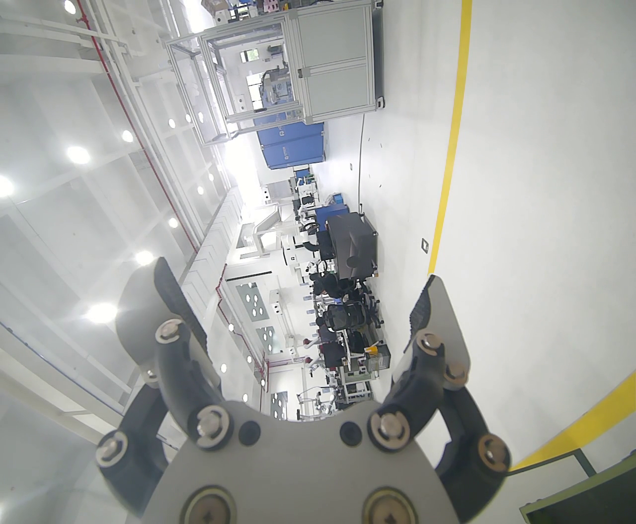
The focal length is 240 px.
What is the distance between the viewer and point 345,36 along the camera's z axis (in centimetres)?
173.7

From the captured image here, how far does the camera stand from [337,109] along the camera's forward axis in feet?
6.753

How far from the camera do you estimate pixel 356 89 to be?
1.968 metres

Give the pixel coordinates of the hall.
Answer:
(318, 248)
